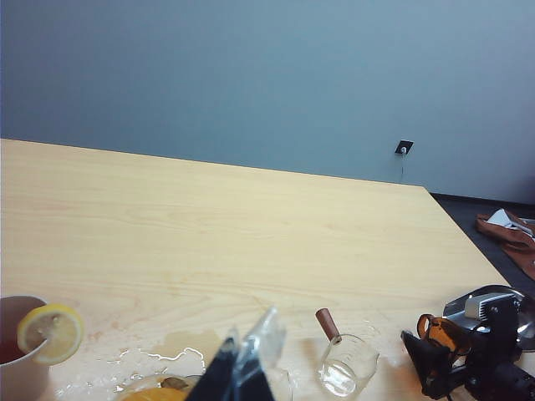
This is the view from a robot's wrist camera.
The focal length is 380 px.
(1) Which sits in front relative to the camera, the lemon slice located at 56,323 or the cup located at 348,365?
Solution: the lemon slice
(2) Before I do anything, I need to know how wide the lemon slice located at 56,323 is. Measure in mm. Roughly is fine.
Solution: 52 millimetres
